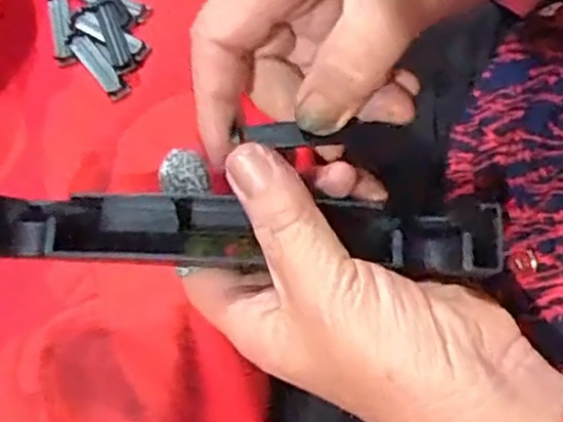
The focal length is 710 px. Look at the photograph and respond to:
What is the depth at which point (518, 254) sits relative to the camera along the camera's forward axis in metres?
0.297

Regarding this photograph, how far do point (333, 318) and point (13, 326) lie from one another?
16.4cm

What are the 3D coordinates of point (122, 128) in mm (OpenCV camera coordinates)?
(-77, -40, 347)

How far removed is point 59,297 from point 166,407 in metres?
0.068

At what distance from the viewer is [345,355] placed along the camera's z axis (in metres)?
0.229

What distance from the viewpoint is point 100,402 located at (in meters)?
0.313

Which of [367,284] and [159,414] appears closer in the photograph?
[367,284]

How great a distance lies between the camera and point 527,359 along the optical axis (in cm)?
24.5

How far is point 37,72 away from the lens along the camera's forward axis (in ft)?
1.180

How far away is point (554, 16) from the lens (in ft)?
1.111

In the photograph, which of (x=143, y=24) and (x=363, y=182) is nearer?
(x=363, y=182)

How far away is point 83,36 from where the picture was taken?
1.185 ft

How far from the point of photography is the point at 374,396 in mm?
228

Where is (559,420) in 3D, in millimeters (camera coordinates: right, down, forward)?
(90, 68, 232)

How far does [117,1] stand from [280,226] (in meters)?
0.193

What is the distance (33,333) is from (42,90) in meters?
0.118

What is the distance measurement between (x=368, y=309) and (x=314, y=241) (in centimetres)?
2.8

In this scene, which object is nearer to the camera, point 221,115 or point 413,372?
point 413,372

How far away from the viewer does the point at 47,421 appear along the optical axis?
0.313 meters

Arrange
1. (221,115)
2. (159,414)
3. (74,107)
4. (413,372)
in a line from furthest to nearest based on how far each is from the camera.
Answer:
(74,107)
(159,414)
(221,115)
(413,372)

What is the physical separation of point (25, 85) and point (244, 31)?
162 millimetres

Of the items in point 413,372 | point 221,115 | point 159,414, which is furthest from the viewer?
point 159,414

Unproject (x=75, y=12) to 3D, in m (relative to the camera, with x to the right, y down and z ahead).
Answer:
(-0.105, -0.102, 0.365)
